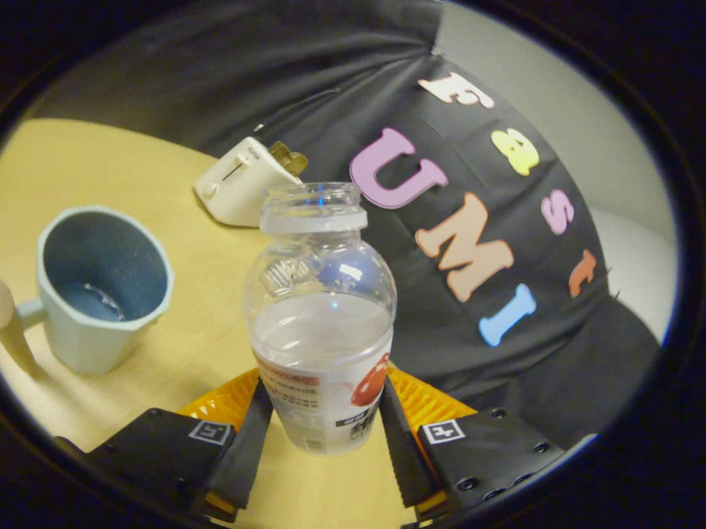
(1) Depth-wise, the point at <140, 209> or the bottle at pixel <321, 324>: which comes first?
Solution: bottle at pixel <321, 324>
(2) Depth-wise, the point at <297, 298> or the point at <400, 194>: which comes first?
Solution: point at <297, 298>
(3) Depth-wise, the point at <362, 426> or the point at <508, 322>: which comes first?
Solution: point at <362, 426>
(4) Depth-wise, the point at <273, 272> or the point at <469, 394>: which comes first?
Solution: point at <273, 272>
